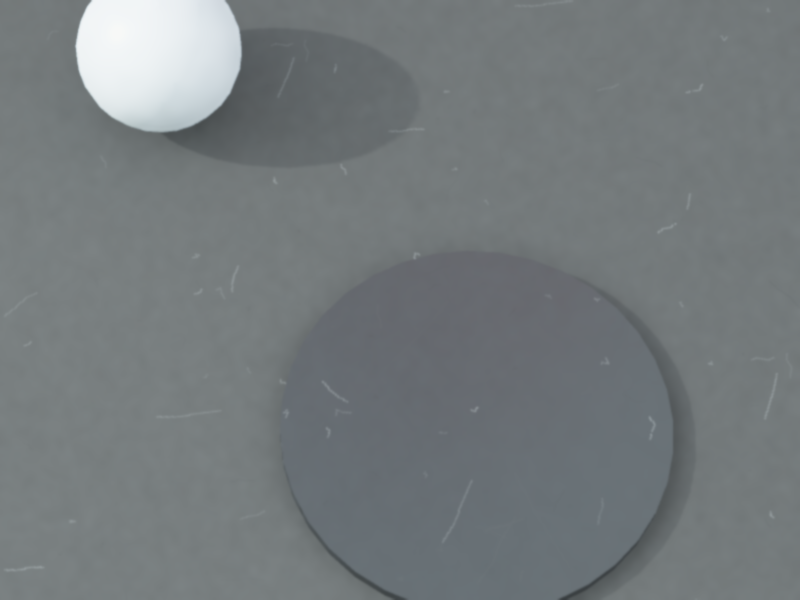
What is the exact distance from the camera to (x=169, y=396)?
57.4 centimetres

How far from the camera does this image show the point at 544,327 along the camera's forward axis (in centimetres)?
58.2

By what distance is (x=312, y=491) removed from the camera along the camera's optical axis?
560 millimetres

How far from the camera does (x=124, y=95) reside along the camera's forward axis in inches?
22.84

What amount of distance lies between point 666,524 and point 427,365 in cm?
7.2

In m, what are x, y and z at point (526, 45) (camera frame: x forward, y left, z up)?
(0.625, -0.035, 0.070)

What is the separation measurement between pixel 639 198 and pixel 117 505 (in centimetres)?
16.1

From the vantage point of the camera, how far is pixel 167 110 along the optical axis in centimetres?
58.3

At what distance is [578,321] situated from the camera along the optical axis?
583mm

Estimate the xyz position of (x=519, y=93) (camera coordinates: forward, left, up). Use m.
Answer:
(0.618, -0.033, 0.056)

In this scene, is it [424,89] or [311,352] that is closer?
[311,352]

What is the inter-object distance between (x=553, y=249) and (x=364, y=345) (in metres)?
0.058

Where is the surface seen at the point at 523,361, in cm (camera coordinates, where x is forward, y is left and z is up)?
(57.7, -3.1, -1.6)

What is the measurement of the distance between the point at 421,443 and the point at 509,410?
0.95 inches

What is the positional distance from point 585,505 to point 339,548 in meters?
0.062

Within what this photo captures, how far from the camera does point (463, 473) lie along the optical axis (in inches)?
22.17

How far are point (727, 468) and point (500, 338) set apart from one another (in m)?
0.066

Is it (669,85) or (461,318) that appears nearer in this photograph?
(461,318)

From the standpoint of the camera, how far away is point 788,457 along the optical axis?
0.572 m

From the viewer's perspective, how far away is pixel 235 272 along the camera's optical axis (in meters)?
0.591

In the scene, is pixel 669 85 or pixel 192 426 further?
pixel 669 85
